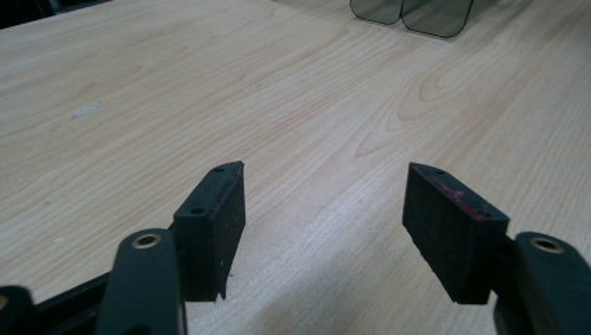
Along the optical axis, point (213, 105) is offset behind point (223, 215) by 5.6 in.
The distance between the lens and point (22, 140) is 7.9 in.
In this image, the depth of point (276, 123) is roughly 8.0 in.
